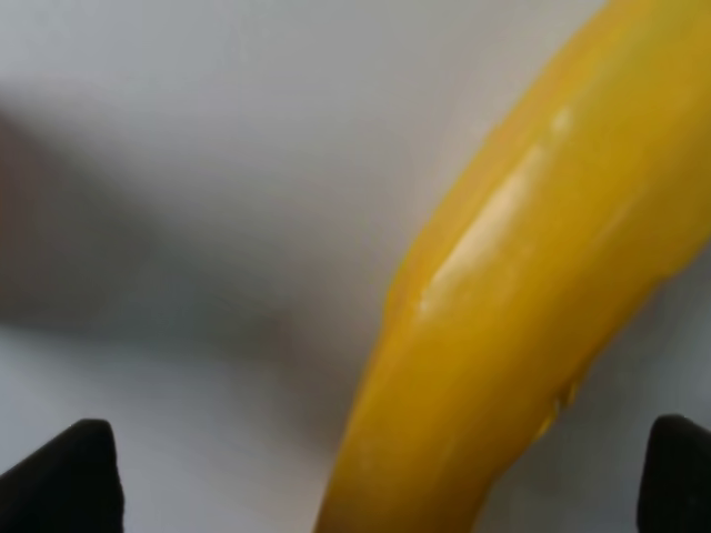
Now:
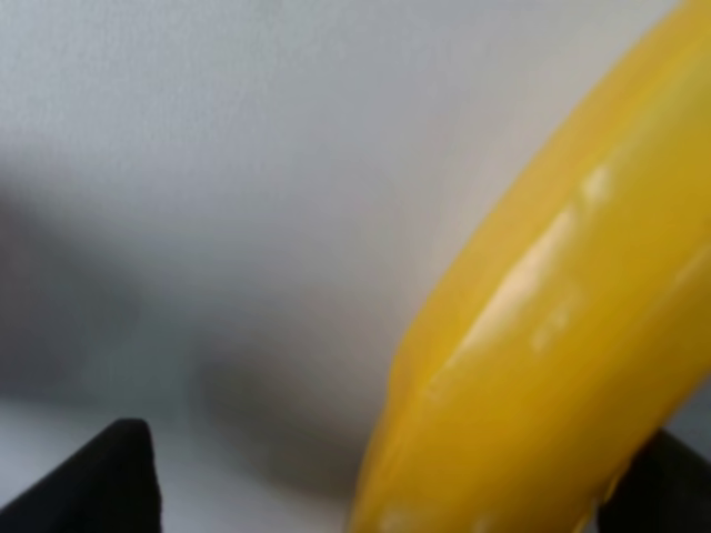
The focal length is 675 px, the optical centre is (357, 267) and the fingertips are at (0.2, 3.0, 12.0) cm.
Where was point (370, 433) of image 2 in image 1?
[367, 358]
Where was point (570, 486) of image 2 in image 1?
[532, 390]
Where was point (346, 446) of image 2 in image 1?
[346, 374]
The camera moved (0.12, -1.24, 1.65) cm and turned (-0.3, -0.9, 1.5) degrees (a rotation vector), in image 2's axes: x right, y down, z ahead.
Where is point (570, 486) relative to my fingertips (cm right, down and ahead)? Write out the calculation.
Same point in image 1: (532, 390)
Lens distortion: small
With the camera's turn undone = (532, 390) rotated by (0.3, 0.9, -1.5) degrees = (546, 382)
Shift in y = 382 - 486 = -104 px
Pixels from centre = 382 - 267 = 115 px
Depth = (focal length * move down - pixels from centre * move ahead) / shift = (675 * (-1.24) - 115 * 1.65) / (-104) = (-837 - 189.75) / (-104) = -1026.75 / (-104) = 9.9 cm
Right of the camera = (x - centre x) * depth / focal length = (570 - 357) * 9.9 / 675 = 3.1 cm
Down from the camera = (y - centre y) * depth / focal length = (486 - 267) * 9.9 / 675 = 3.2 cm
From the fingertips = (right, down, depth) - fingertips = (3.1, 3.2, 9.9) - (0.2, 3.0, 12.0) = (2.9, 0.2, -2.1) cm
Would the fingertips close on that exact spot? maybe
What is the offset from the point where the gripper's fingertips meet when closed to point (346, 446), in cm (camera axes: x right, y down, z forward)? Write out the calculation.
Same point in image 1: (346, 374)
Lens distortion: small
With the camera's turn undone = (346, 374) rotated by (0.3, 0.9, -1.5) degrees = (359, 370)
Shift in y = 370 - 446 = -76 px
Pixels from centre = 370 - 267 = 103 px
Depth = (focal length * move down - pixels from centre * move ahead) / shift = (675 * (-1.24) - 103 * 1.65) / (-76) = (-837 - 169.95) / (-76) = -1006.95 / (-76) = 13.2 cm
Right of the camera = (x - centre x) * depth / focal length = (346 - 357) * 13.2 / 675 = -0.2 cm
Down from the camera = (y - centre y) * depth / focal length = (446 - 267) * 13.2 / 675 = 3.5 cm
From the fingertips = (right, down, depth) - fingertips = (-0.2, 3.5, 13.2) - (0.2, 3.0, 12.0) = (-0.4, 0.5, 1.2) cm
Would the fingertips close on that exact spot? maybe
